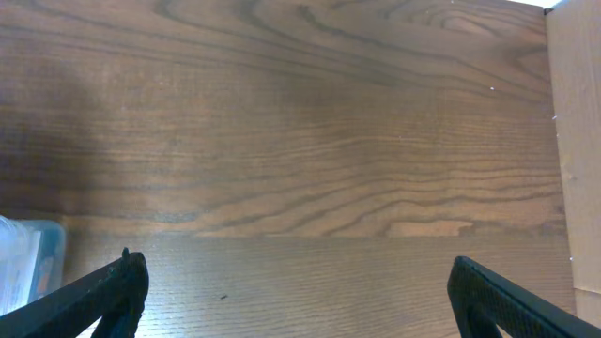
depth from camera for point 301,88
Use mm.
It's about 372 mm away.
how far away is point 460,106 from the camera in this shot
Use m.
Close to 0.421 m.
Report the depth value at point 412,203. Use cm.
About 38.4 cm from the camera.
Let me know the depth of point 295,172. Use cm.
The depth is 35.6 cm.
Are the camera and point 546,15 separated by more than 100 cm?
no
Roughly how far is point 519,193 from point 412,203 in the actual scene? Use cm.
Looks like 17.0 cm.
